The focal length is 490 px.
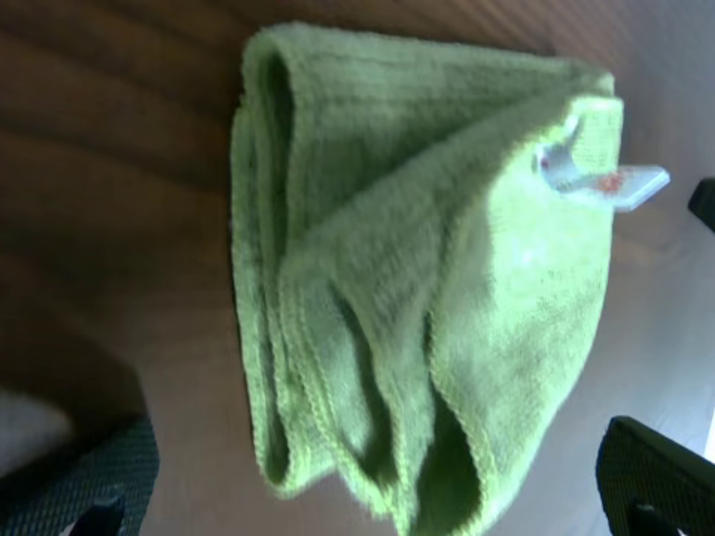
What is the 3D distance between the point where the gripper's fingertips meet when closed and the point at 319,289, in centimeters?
3.1

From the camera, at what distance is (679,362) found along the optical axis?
0.52 metres

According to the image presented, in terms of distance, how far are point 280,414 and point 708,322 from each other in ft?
2.27

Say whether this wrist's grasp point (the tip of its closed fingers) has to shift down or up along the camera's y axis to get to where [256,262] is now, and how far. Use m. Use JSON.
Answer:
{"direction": "up", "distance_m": 0.035}

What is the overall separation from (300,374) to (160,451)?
35 millimetres

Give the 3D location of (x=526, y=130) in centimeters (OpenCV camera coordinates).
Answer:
(4.2, -3.4, 11.9)

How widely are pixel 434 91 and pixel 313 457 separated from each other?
3.81 inches

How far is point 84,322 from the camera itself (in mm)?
92

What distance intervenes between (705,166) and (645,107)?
208 millimetres

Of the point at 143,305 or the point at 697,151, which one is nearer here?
the point at 143,305

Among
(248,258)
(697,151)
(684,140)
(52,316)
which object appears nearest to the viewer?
(52,316)

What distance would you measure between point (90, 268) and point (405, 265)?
0.198 ft

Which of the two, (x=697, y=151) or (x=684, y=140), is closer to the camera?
(x=684, y=140)

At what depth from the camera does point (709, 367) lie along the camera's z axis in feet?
2.30

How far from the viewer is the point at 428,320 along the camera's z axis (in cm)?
10.5

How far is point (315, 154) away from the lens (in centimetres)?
9.9

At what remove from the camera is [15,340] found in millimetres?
85

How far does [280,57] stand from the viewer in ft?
0.31

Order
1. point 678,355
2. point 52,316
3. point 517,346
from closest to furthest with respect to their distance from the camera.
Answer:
point 52,316 < point 517,346 < point 678,355

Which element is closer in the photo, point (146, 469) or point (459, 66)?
point (146, 469)

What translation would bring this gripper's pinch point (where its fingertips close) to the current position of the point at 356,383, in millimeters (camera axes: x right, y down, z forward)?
(-2, -8, 13)

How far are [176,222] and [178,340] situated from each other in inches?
1.01

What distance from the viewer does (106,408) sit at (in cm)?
9.8

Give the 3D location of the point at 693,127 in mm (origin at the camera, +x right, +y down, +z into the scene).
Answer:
(272, -114, 380)

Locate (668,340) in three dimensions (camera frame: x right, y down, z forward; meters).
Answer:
(0.301, 0.070, 0.457)

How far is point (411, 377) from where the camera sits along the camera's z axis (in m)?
0.10

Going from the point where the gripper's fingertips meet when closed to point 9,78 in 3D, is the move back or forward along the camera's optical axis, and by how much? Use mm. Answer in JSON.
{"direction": "back", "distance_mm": 17}
